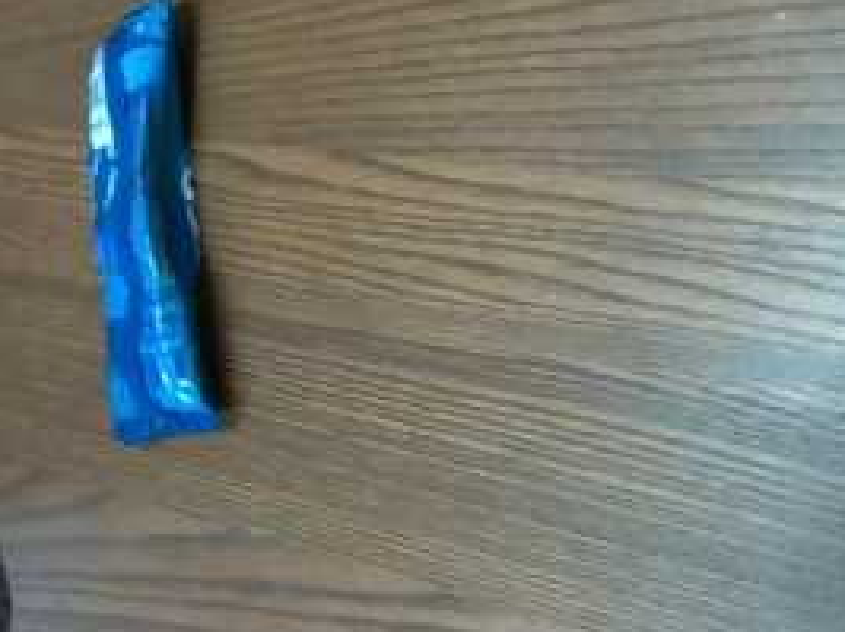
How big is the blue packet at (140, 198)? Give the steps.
True span ≈ 18.3 cm
Edge pixels: (120, 25), (168, 436)
Span in the image = √((168 − 120)² + (436 − 25)²) = 414 px
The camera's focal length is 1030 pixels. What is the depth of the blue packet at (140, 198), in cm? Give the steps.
Depth = focal length × true span ÷ span in the image = 1030 × 18.3 ÷ 414 = 45.5 cm
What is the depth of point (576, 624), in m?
0.364
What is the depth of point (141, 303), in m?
0.432
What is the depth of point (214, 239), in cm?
45.9
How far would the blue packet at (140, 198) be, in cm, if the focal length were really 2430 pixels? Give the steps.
Depth = focal length × true span ÷ span in the image = 2430 × 18.3 ÷ 414 = 107.4 cm
